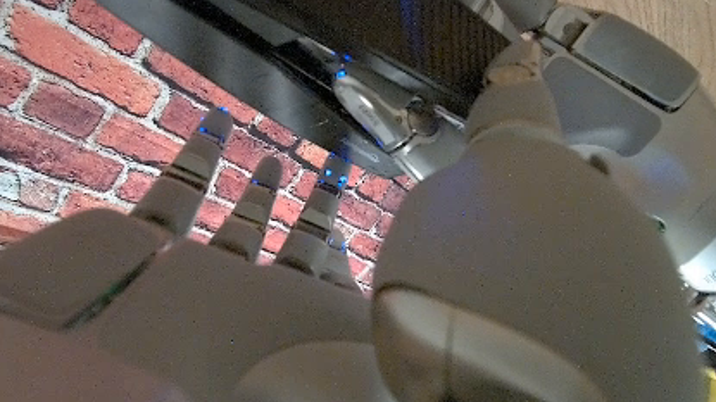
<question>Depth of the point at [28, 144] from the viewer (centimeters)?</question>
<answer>48.8 cm</answer>
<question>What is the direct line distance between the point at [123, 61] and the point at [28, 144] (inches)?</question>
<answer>6.7 in</answer>
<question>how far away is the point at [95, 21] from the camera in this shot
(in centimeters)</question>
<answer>44.8 cm</answer>
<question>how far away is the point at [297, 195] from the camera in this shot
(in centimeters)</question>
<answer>78.2 cm</answer>
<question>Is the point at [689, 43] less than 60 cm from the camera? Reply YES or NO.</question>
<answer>YES</answer>
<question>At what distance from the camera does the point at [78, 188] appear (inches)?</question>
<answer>21.9 in</answer>
